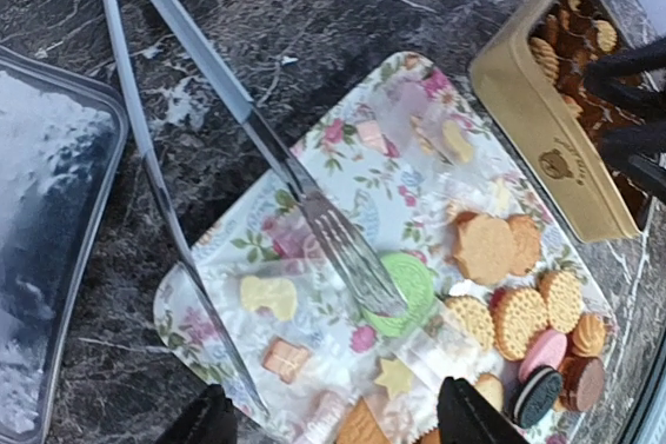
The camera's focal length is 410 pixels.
If the gripper traveled in a straight line from the camera to each object, which trip would be longer, the tan round cookie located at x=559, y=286 or the silvery lid? the tan round cookie
Suppose the image is a map with north at the top. Is the tan round cookie north of the silvery lid? no
Is the tan round cookie's pixel x-coordinate less than half the image width? no
Suppose the image is a map with north at the bottom. Is the tan round cookie north of the silvery lid? yes
If a line-scan sensor read this frame column by column starting from the left edge, which would it capture first, the silvery lid or the tan round cookie? the silvery lid
If a radar at the camera scanned the scene, which of the silvery lid or the tan round cookie would give the longer echo delay? the tan round cookie
